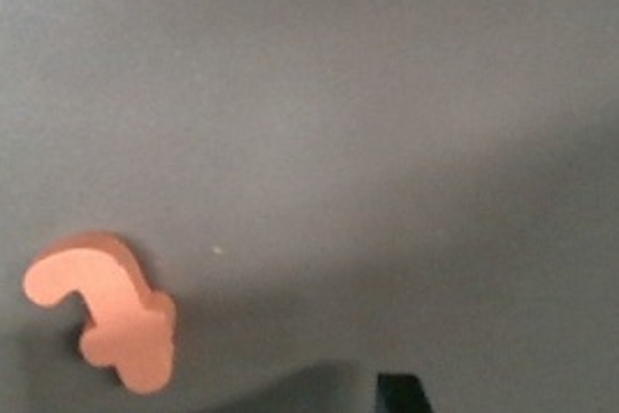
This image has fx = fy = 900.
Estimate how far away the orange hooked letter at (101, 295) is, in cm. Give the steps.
True size ≈ 3.1 cm
Opposite edges: (54, 244), (172, 372)
Size in the image = √((172 - 54)² + (372 - 244)²) = 174 px
Distance from the camera = focal length · true size / size in the image = 900 · 3.1 / 174 = 16.0 cm
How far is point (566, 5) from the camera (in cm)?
14.8
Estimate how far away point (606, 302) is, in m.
0.160
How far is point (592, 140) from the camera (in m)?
0.153
